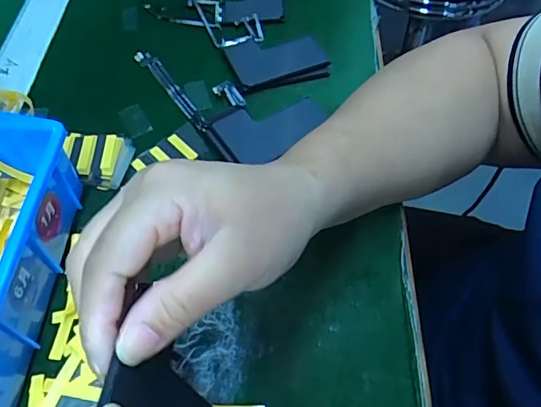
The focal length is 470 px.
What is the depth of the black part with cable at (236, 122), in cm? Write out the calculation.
Opposite edges: (134, 59), (326, 114)
Actual span ~ 16.3 cm
Span in the image = sqrt((326 - 134)**2 + (114 - 59)**2) = 200 px
Distance = focal length * actual span / span in the image = 470 * 16.3 / 200 = 38.3 cm
